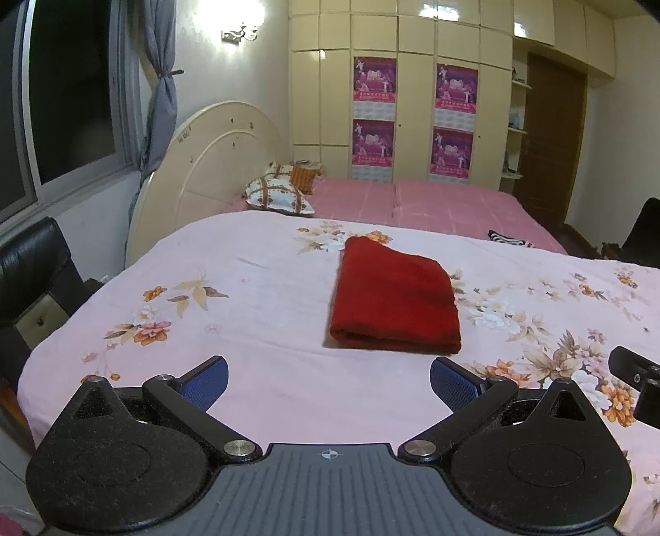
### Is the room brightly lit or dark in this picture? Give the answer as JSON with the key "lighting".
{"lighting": "brightly lit"}

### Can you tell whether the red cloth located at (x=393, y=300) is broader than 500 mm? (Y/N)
N

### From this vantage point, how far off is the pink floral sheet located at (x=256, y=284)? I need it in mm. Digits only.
608

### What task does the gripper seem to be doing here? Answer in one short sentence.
It seems to be handling or folding the red cloth on the bed.

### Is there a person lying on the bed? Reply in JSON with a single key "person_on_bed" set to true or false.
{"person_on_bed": false}

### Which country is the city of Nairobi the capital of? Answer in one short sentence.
Nairobi is the capital of Kenya.

